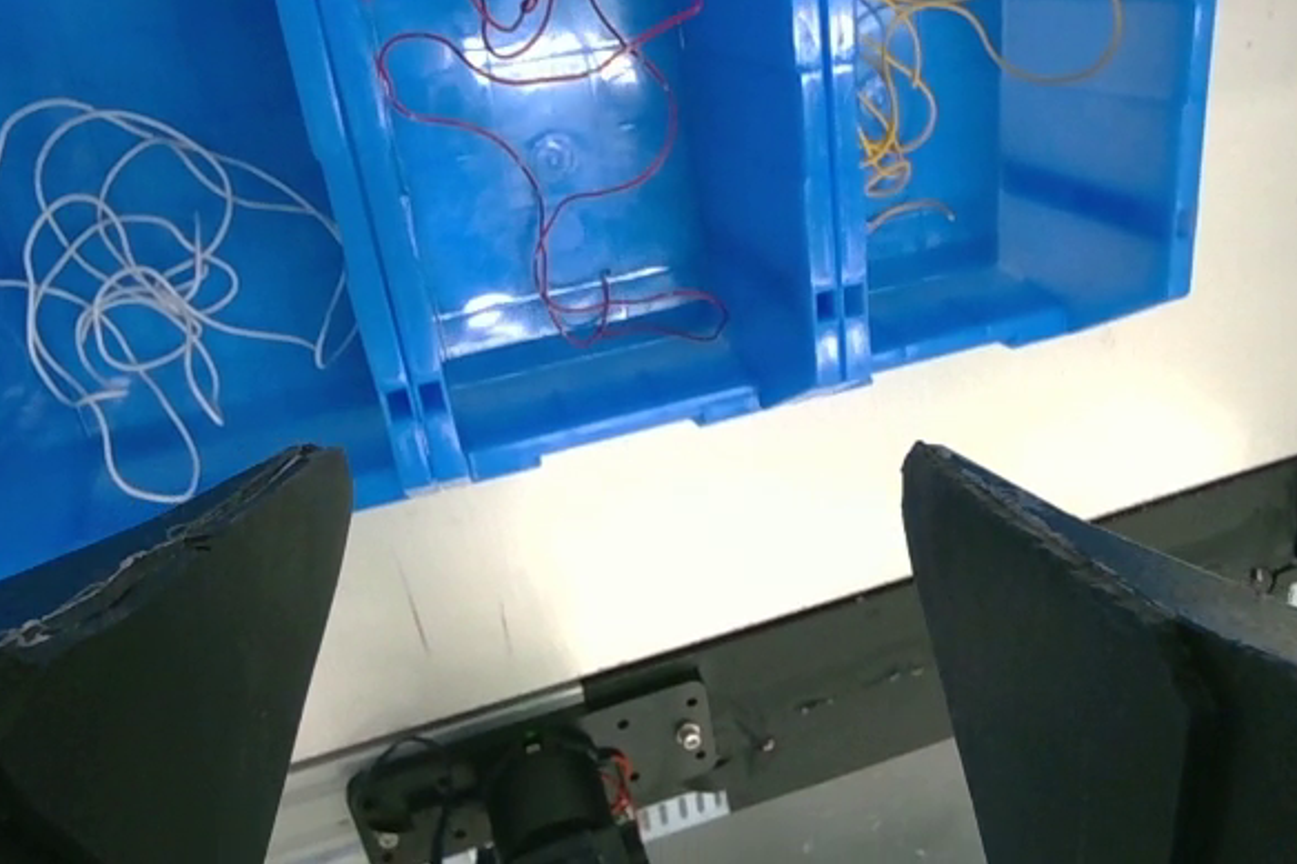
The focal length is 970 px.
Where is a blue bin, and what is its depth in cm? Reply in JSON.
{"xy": [680, 329], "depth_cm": 44.5}
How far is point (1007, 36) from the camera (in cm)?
43.5
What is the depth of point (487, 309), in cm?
42.5
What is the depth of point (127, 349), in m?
0.388
